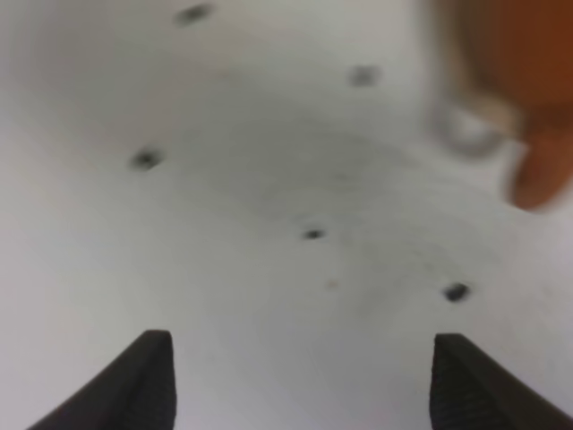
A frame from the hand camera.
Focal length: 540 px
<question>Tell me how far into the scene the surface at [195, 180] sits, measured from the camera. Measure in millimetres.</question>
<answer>241 millimetres.</answer>
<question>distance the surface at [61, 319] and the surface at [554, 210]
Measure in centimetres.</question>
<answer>About 22.8 centimetres, straight-line.</answer>
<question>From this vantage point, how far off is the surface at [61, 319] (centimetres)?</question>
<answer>Somewhere near 27.3 centimetres.</answer>
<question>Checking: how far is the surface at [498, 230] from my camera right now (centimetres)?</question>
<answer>Depth: 20.9 centimetres.</answer>
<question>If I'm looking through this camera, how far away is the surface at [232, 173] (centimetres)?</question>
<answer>23.5 centimetres from the camera.</answer>
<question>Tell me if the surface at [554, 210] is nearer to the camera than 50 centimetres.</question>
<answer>Yes</answer>
